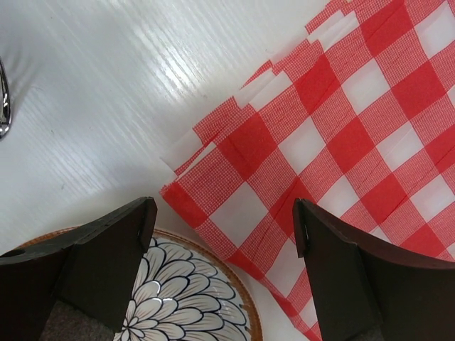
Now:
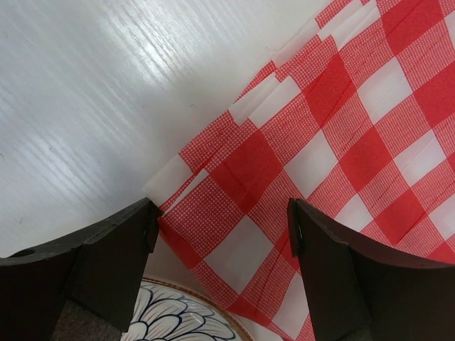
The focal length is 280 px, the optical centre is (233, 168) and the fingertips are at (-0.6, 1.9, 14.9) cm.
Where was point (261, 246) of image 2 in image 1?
[258, 209]
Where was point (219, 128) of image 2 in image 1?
[225, 110]
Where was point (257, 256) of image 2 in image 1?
[254, 219]
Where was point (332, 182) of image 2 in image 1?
[321, 162]
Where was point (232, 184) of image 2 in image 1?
[234, 155]
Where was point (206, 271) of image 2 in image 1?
[211, 227]
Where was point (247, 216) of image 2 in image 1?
[246, 182]
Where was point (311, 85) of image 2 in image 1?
[300, 79]
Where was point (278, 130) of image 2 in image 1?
[273, 114]
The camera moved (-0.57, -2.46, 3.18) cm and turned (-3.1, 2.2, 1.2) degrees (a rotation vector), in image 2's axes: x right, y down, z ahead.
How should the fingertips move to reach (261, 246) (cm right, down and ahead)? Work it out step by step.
Match in image 1: (258, 209)
Lens distortion: small
Without the rotation = (258, 209) rotated by (3.1, -2.2, -1.2) degrees = (248, 193)
Disparity in y = 193 - 246 = -53 px
Pixels from centre = 193 - 168 = 25 px
Depth = (focal length * move down - pixels from centre * move ahead) / disparity = (280 * (-2.46) - 25 * 3.18) / (-53) = (-688.8 - 79.5) / (-53) = -768.3 / (-53) = 14.5 cm
Right of the camera = (x - centre x) * depth / focal length = (261 - 233) * 14.5 / 280 = 1.4 cm
Down from the camera = (y - centre y) * depth / focal length = (246 - 168) * 14.5 / 280 = 4.0 cm
From the fingertips = (right, down, depth) - fingertips = (1.4, 4.0, 14.5) - (-0.6, 1.9, 14.9) = (2.0, 2.1, -0.4) cm
Between the fingers? maybe
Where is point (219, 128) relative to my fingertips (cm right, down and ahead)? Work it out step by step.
Match in image 1: (225, 110)
Lens distortion: small
Without the rotation = (225, 110) rotated by (3.1, -2.2, -1.2) degrees = (213, 94)
Disparity in y = 94 - 128 = -34 px
Pixels from centre = 94 - 168 = -74 px
Depth = (focal length * move down - pixels from centre * move ahead) / disparity = (280 * (-2.46) - (-74) * 3.18) / (-34) = (-688.8 - (-235.32)) / (-34) = -453.48 / (-34) = 13.3 cm
Right of the camera = (x - centre x) * depth / focal length = (219 - 233) * 13.3 / 280 = -0.7 cm
Down from the camera = (y - centre y) * depth / focal length = (128 - 168) * 13.3 / 280 = -1.9 cm
From the fingertips = (right, down, depth) - fingertips = (-0.7, -1.9, 13.3) - (-0.6, 1.9, 14.9) = (-0.1, -3.8, -1.6) cm
Between the fingers? no
